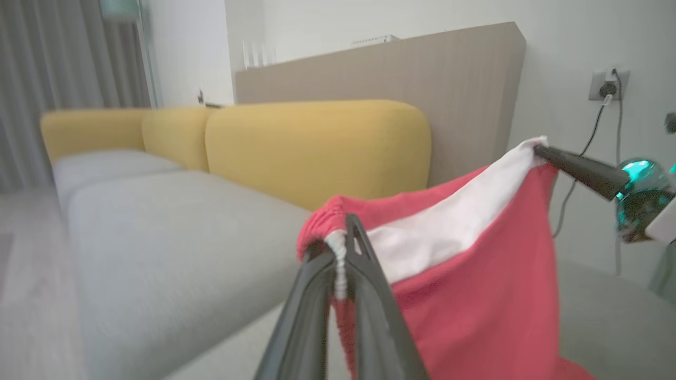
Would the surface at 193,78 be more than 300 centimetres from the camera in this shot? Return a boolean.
False

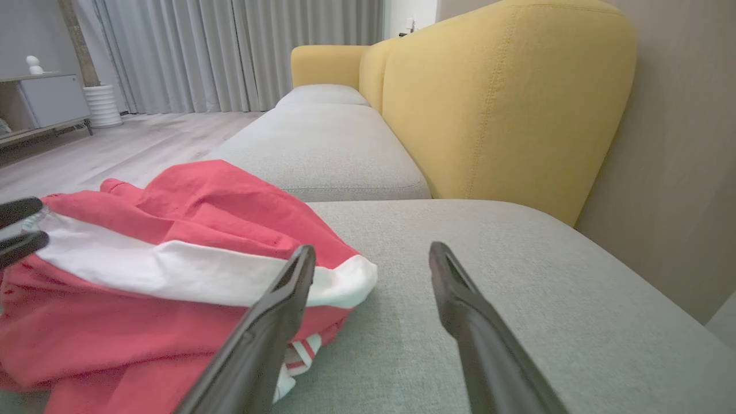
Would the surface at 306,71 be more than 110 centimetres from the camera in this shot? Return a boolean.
True

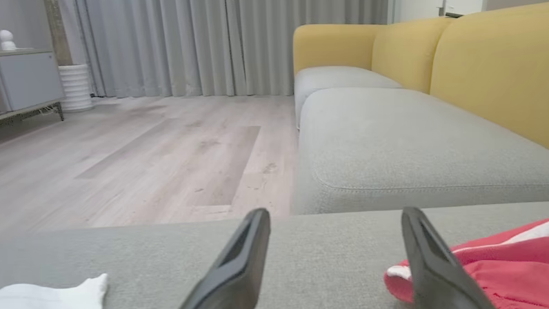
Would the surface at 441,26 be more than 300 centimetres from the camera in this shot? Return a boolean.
False

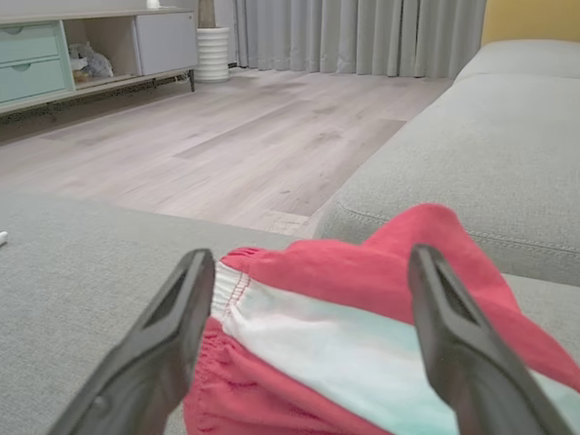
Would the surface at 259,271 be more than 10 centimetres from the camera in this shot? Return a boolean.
True

